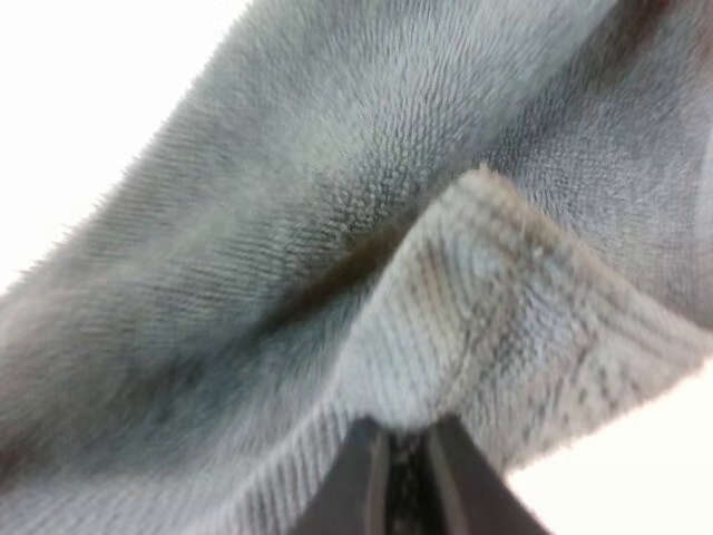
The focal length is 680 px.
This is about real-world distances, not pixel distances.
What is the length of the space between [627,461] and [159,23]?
0.192 m

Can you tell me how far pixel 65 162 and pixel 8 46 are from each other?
0.034 m

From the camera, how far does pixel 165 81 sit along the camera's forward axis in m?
0.190

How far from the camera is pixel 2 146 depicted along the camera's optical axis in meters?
0.187

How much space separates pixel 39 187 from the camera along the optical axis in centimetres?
18.9

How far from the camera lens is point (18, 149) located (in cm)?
18.8

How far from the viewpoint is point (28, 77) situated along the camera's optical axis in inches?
7.36

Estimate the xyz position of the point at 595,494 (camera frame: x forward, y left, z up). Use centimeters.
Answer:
(21.5, -7.1, -6.8)

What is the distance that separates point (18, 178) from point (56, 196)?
1.1cm

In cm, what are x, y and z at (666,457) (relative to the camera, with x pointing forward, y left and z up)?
(21.8, -9.4, -5.7)

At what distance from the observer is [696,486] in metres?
0.220

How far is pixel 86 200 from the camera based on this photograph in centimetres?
19.0

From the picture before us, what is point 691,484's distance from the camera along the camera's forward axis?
0.722 feet

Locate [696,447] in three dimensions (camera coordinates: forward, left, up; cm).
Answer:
(22.0, -10.5, -5.4)

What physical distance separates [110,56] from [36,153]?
0.034 m

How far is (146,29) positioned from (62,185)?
0.161 feet

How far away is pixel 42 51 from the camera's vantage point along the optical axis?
0.187 meters

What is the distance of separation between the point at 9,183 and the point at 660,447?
0.687 ft
